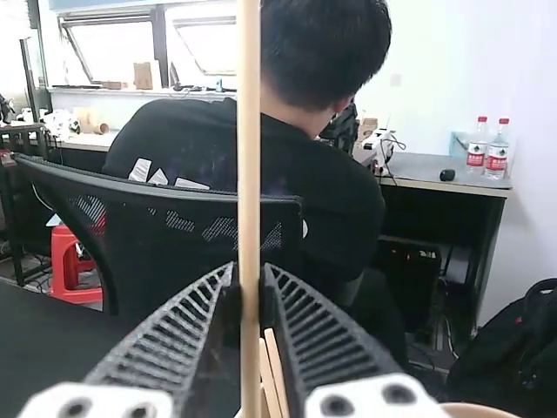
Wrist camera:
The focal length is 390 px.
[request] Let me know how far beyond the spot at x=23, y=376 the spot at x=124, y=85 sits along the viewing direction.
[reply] 1.304 m
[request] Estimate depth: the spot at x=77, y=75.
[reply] 1.783 m
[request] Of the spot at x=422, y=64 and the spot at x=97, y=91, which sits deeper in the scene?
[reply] the spot at x=97, y=91
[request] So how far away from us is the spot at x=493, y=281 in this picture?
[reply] 0.976 m
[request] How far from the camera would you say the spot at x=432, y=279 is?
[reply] 1.011 m
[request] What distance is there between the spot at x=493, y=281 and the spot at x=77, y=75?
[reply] 1.806 m
